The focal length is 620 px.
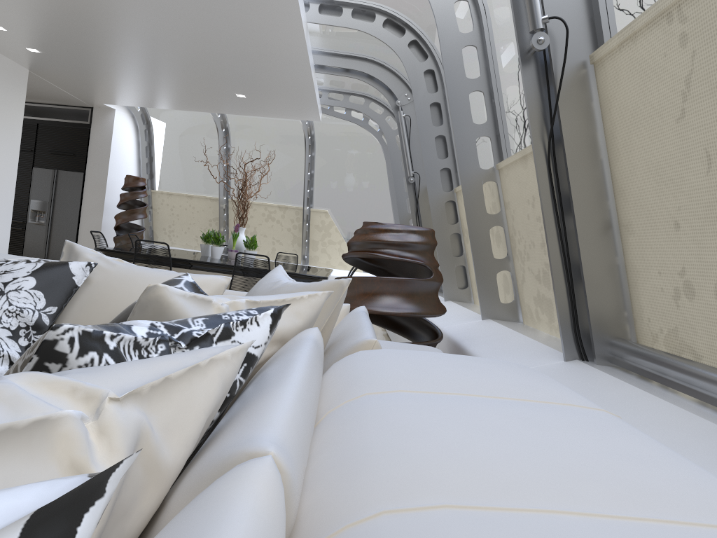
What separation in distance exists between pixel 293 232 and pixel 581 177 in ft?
28.7

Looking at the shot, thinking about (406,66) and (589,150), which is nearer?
(589,150)

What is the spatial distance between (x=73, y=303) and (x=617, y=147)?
1986 millimetres

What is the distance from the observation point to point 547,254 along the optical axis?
3.32 meters

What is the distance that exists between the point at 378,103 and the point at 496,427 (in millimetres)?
8212

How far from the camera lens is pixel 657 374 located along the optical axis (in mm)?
2108

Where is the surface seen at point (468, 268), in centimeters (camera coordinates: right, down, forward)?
(99, 0, 561)

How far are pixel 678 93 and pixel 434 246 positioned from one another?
1622 millimetres

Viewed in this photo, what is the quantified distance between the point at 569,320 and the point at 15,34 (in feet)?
22.0

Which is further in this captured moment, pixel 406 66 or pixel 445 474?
pixel 406 66

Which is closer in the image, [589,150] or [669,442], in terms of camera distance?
[669,442]

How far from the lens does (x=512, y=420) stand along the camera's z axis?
2.73 feet

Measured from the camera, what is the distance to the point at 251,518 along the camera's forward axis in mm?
444

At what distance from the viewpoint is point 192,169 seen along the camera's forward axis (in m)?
11.2

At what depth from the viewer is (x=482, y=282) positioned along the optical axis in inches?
160

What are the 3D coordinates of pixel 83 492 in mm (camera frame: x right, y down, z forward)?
(-143, 116, 322)

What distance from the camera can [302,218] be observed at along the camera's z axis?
1058 cm

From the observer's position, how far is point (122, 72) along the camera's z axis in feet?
25.3

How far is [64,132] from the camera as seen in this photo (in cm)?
1047

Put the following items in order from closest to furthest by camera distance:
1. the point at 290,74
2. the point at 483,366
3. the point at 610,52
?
the point at 483,366, the point at 610,52, the point at 290,74

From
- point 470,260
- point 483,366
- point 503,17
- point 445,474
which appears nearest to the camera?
point 445,474

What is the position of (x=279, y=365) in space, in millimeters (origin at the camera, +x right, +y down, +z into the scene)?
(-131, 160, 1032)

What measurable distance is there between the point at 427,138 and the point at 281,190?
565 cm
